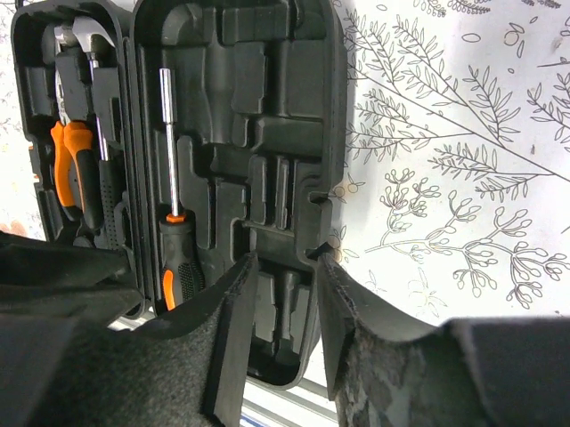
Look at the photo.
If a gripper meant to grasp the leftmost of the screwdriver near (x=183, y=277) or the hammer near (x=93, y=40) in the image slipped onto the other one, which did it end up grasping? -> the screwdriver
In a pixel editor, which arrow, right or left, would you hold to drag a marker placed on the screwdriver near (x=183, y=277) over to the hammer near (x=93, y=40)? -> left
